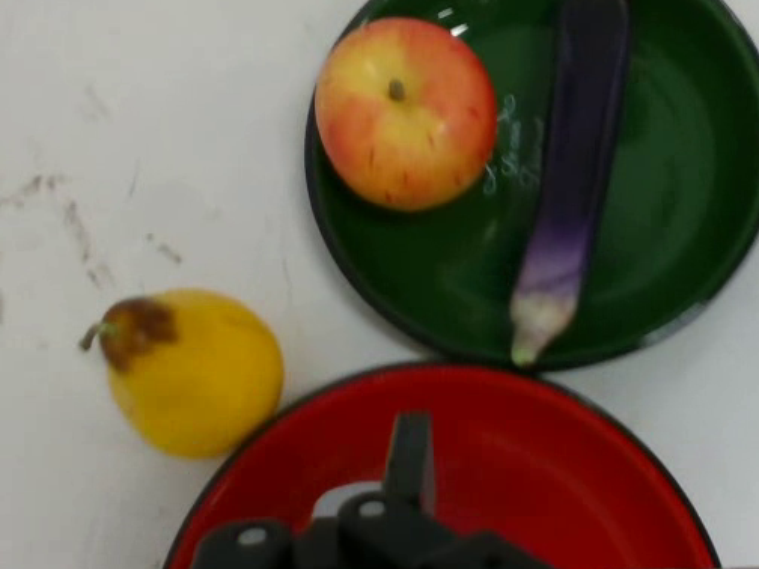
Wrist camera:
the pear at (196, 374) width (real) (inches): 2.7
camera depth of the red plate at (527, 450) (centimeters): 41.1
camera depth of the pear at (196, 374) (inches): 15.0
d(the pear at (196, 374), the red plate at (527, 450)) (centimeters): 14.7
